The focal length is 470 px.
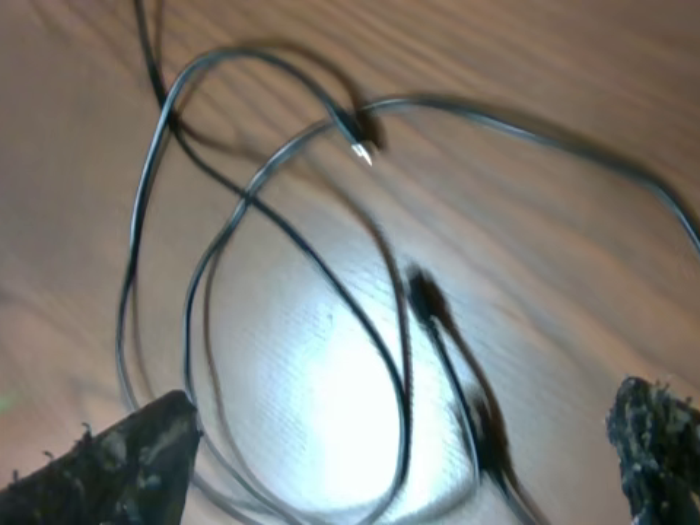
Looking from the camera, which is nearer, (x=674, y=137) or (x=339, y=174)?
(x=674, y=137)

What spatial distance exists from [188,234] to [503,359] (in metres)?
0.191

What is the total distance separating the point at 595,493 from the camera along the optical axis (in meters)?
0.201

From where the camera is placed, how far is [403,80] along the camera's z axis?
0.710 feet

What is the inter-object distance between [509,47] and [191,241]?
0.201 m

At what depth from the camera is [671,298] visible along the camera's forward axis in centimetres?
17.8

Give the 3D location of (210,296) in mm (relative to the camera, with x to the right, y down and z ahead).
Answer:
(-81, 20, 287)

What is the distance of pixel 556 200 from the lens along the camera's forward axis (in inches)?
7.61

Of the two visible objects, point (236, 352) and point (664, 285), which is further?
point (236, 352)

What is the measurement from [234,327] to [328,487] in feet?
0.346

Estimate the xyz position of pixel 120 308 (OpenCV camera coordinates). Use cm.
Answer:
(-15.0, 3.0, 32.3)

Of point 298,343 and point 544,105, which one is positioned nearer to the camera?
point 544,105

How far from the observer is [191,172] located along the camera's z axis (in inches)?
11.04

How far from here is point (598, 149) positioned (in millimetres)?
183

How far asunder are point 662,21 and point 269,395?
0.259m

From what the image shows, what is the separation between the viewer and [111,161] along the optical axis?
30.9 centimetres

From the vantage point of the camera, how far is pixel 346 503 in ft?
0.862
